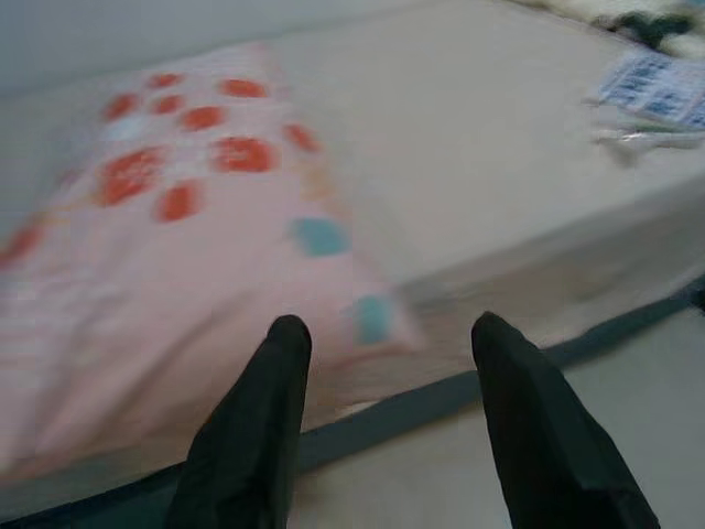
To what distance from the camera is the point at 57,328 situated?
36.4 cm

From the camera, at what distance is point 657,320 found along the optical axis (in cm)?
93.6

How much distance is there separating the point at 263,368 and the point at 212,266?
1.071ft

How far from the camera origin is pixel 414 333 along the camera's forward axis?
423 millimetres

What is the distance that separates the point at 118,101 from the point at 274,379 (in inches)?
25.14

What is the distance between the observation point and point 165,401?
39.7cm

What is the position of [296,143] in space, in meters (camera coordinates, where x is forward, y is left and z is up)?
(0.546, 0.070, 0.144)

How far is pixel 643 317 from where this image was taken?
892 mm

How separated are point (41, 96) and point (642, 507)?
1194 millimetres

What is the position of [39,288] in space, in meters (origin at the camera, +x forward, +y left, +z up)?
(0.380, 0.269, -0.022)

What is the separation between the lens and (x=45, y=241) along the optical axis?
1.350 feet

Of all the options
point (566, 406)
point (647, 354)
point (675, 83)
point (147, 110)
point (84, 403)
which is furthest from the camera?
point (647, 354)

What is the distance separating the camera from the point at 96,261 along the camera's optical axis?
0.391 metres

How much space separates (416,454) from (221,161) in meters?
0.641

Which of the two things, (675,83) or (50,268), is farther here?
(675,83)

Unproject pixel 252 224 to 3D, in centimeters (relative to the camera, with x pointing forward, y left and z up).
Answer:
(41.6, 9.4, 3.5)

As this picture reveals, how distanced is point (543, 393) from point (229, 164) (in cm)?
43.9

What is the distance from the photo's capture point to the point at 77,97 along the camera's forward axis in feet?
3.051

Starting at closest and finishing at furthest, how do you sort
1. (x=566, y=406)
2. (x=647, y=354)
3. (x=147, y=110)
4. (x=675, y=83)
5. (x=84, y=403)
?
(x=566, y=406) < (x=84, y=403) < (x=147, y=110) < (x=675, y=83) < (x=647, y=354)

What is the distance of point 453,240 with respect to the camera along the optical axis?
1.849 feet

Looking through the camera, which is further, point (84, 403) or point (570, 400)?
point (84, 403)

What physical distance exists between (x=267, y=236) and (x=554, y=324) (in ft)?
1.687

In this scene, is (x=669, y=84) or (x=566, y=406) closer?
(x=566, y=406)
